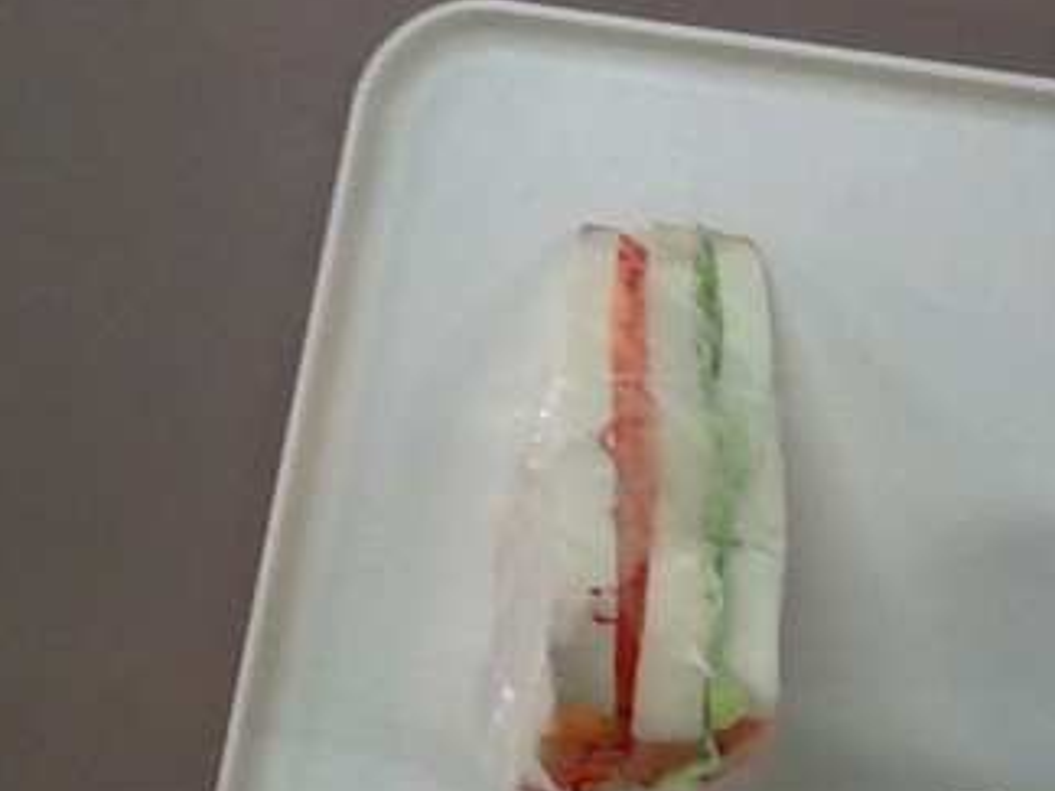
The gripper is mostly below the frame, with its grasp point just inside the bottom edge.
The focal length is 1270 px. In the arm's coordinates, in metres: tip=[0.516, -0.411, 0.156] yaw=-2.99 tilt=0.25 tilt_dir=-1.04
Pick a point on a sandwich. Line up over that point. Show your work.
Sandwich: pixel (652, 525)
Where the gripper would land: (625, 659)
Offset right in the image: about 0.005 m
Offset up in the image: about 0.025 m
Image right, in the arm's axes = (cos(yaw), sin(yaw)) = (cos(-2.99), sin(-2.99)) = (-0.989, -0.151)
Image up, in the arm's axes = (-sin(yaw), cos(yaw)) = (0.151, -0.989)
Move = offset right * image right + offset up * image up = 0.005 * (-0.989, -0.151) + 0.025 * (0.151, -0.989) = (-0.001, -0.025) m
Target = tip + move = (0.516, -0.411) + (-0.001, -0.025) = (0.515, -0.436) m
Length of the move = sqrt((-0.001)^2 + (-0.025)^2) = 0.025 m
Lined up before the move (within 0.02 m)? 0.025 >= 0.02, so no
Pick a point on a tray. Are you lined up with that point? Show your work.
Tray: pixel (1004, 239)
Where the gripper would land: (625, 659)
Offset right in the image: about 0.088 m
Offset up in the image: about 0.091 m
Image right, in the arm's axes = (cos(yaw), sin(yaw)) = (cos(-2.99), sin(-2.99)) = (-0.989, -0.151)
Image up, in the arm's axes = (-sin(yaw), cos(yaw)) = (0.151, -0.989)
Move = offset right * image right + offset up * image up = 0.088 * (-0.989, -0.151) + 0.091 * (0.151, -0.989) = (-0.073, -0.103) m
Target = tip + move = (0.516, -0.411) + (-0.073, -0.103) = (0.443, -0.514) m
Length of the move = sqrt((-0.073)^2 + (-0.103)^2) = 0.126 m
Lined up (within 0.02 m)? 0.126 >= 0.02, so no
